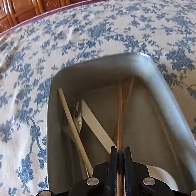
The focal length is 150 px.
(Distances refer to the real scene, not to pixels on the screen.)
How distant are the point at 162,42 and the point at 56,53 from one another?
0.748ft

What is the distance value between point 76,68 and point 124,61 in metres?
0.06

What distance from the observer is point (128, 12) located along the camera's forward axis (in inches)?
16.45

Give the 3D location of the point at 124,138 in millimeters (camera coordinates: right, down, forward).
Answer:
(31, 47, 170)

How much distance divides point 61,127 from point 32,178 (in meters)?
0.08

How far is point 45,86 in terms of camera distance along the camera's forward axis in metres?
0.26

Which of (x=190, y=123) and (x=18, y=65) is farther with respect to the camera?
(x=18, y=65)

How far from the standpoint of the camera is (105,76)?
8.11 inches

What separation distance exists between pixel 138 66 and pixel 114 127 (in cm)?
8.5

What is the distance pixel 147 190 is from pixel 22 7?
1434 mm

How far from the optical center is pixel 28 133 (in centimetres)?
20.4

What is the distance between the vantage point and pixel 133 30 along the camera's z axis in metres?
0.33

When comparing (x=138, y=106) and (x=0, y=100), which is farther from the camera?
(x=0, y=100)

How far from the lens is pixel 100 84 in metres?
0.21

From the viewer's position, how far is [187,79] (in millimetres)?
209

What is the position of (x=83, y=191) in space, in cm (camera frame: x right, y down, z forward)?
(-0.9, 4.8, 6.9)

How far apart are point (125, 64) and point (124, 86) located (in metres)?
0.04

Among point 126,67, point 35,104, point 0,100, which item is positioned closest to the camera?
point 126,67

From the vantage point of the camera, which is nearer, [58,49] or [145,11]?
[58,49]

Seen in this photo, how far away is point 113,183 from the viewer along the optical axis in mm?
77

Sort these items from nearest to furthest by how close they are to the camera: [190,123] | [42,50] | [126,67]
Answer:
1. [190,123]
2. [126,67]
3. [42,50]

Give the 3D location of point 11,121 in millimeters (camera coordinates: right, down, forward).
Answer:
(-149, 35, 228)

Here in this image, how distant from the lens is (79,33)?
0.37 metres
